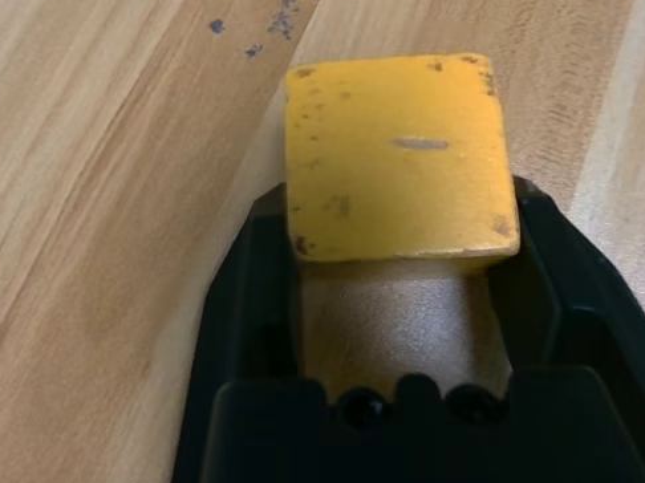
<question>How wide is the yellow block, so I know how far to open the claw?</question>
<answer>4.1 cm</answer>
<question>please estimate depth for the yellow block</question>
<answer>9.9 cm</answer>
